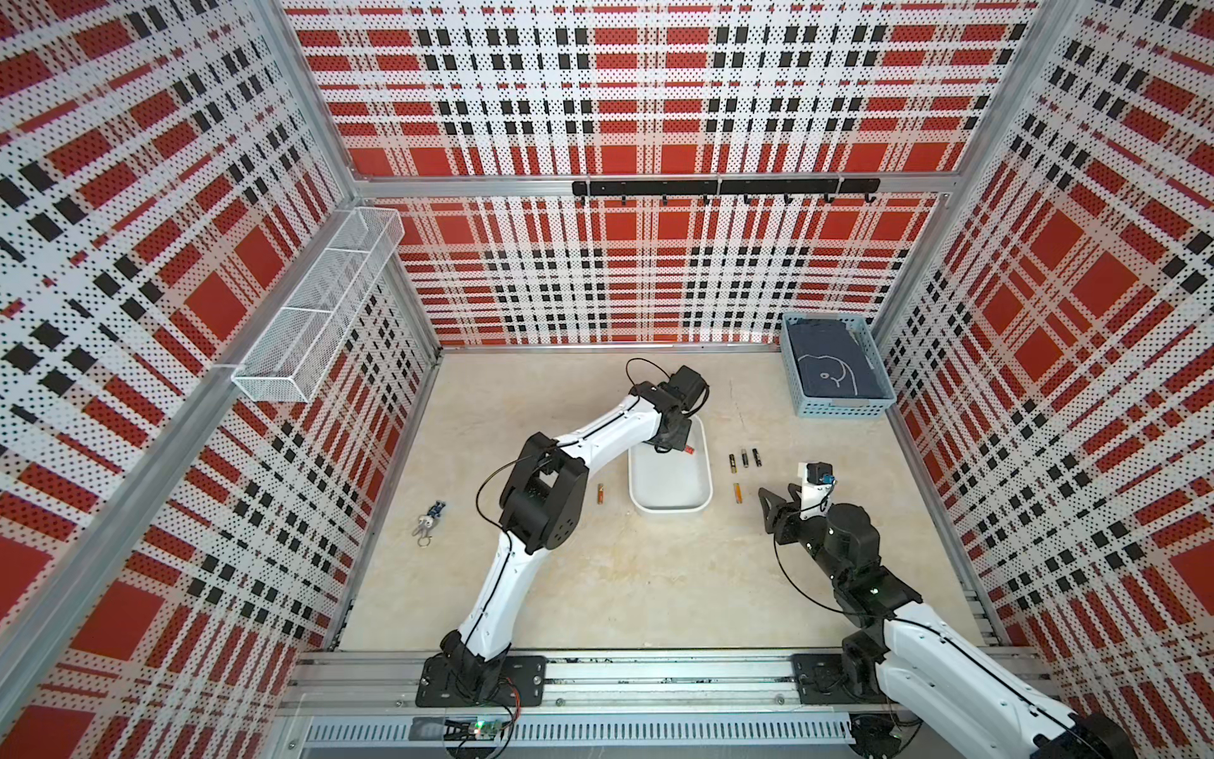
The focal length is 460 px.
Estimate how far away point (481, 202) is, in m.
0.958
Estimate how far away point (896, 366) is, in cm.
118.3
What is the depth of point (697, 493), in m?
0.973
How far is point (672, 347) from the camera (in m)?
1.297
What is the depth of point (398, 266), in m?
1.060
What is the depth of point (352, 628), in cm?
81.1
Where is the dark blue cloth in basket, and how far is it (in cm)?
(831, 362), 108.5 cm
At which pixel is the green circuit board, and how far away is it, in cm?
(487, 728), 69.9 cm
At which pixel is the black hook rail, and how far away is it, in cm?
(870, 186), 90.3 cm
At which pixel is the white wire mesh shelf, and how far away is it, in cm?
(288, 364), 69.3 cm
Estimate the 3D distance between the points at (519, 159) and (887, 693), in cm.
105.6
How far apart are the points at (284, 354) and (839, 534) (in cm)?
85.3
